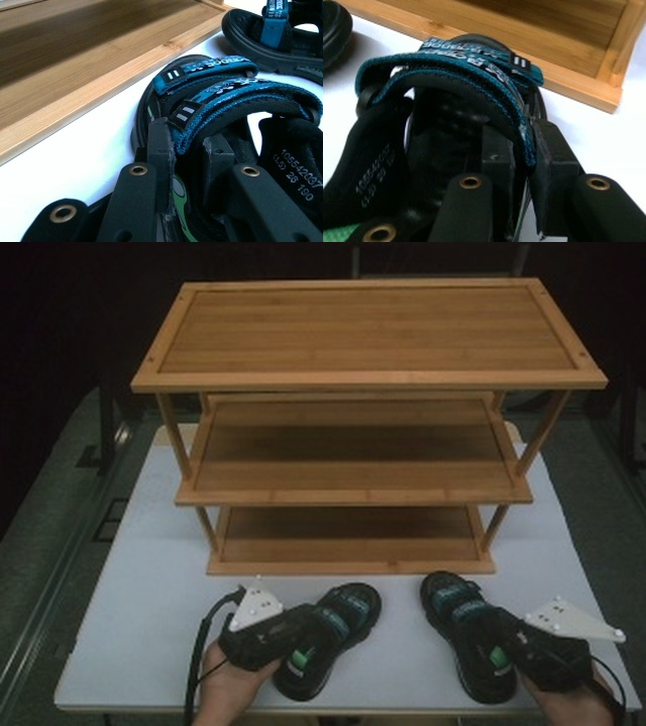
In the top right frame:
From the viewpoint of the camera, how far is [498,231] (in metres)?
0.077

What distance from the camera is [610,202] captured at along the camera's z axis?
0.061 metres

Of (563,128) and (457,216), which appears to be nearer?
(457,216)

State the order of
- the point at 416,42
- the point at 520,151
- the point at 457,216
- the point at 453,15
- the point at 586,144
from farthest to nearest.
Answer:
the point at 453,15, the point at 416,42, the point at 586,144, the point at 520,151, the point at 457,216

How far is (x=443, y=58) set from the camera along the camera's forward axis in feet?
0.308

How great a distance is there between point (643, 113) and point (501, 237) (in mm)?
168

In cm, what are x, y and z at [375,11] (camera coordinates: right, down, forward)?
(-10.1, -10.2, 25.1)

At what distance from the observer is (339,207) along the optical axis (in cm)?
7.9

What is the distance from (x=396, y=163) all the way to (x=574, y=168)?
0.066 metres

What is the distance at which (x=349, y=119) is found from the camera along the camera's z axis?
184 mm

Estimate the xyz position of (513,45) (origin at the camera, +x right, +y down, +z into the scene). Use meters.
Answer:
(0.025, -0.065, 0.232)

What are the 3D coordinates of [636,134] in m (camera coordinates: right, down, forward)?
(0.105, 0.009, 0.183)

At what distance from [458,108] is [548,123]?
1.65 inches

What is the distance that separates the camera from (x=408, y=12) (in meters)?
0.251

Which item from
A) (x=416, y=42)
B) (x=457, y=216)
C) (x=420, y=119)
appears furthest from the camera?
(x=416, y=42)

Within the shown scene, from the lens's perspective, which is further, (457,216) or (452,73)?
(452,73)

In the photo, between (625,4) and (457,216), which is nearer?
(457,216)

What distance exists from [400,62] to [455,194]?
58 mm

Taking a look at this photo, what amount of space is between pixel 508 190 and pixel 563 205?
0.051 ft

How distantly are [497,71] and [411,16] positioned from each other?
0.579 ft

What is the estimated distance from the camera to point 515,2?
0.909 feet

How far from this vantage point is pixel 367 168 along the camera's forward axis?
0.298ft

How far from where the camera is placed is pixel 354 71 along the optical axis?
21.3 cm
